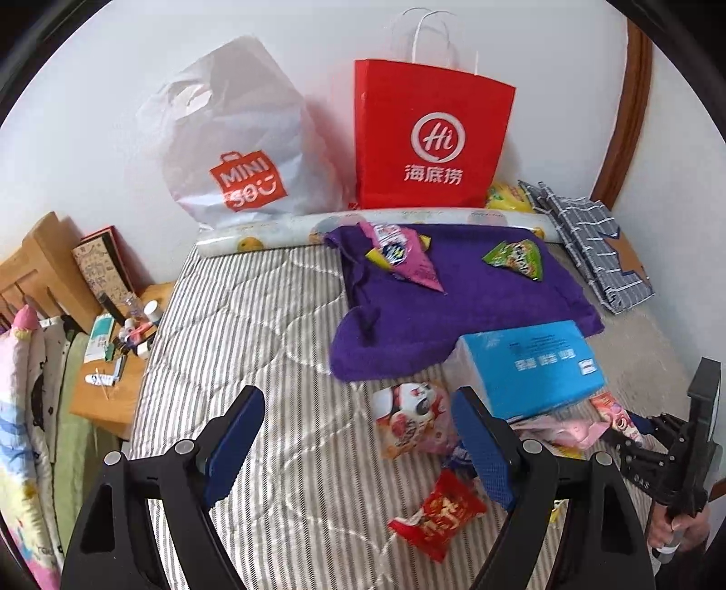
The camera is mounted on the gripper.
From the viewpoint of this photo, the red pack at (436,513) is sixteen centimetres away.
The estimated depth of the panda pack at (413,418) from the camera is nineteen centimetres.
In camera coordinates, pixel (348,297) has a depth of thirty centimetres.
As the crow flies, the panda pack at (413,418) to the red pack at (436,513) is eight centimetres.
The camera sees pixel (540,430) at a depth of eighteen centimetres.
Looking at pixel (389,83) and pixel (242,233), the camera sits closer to pixel (389,83).
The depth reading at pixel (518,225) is forty-one centimetres.
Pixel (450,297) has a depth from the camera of thirty-four centimetres.
